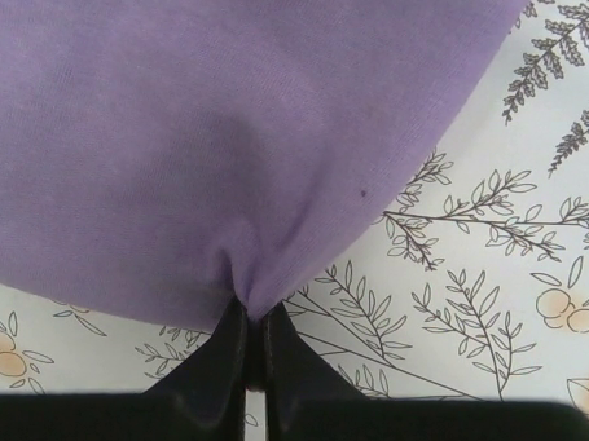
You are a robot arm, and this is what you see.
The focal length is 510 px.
1. Work out which of pixel x=341, y=404 and pixel x=288, y=336 is closer to the camera.
pixel x=341, y=404
2. which is deeper pixel x=369, y=95 or pixel x=181, y=268
pixel x=181, y=268
3. What's the z-distance of pixel x=374, y=95 from the camera? (in cm)
12.3
4. Depth to pixel x=183, y=189, please. (in cm)
13.6
